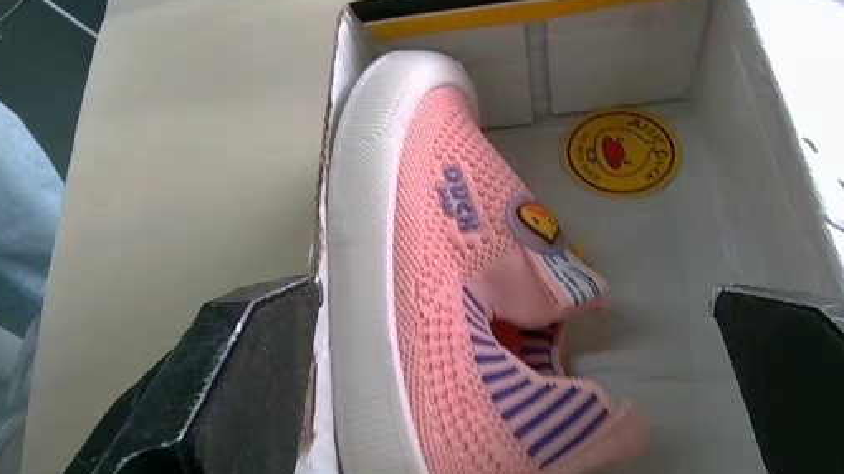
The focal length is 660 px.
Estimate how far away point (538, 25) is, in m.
0.226
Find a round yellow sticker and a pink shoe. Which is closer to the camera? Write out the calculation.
Round yellow sticker: pixel (619, 153), depth ≈ 25.7 cm
Pink shoe: pixel (454, 274), depth ≈ 19.1 cm
Compare the depths: 19.1 < 25.7
Answer: pink shoe
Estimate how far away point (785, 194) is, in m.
0.175
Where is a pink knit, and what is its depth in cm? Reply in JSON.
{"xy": [508, 428], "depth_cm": 17.0}
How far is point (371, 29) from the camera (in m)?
0.221
